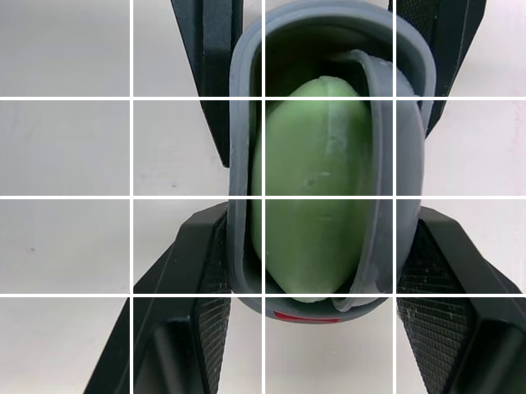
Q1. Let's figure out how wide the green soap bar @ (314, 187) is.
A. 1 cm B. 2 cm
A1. B.

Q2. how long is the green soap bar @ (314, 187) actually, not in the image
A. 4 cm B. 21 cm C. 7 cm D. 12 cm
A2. A.

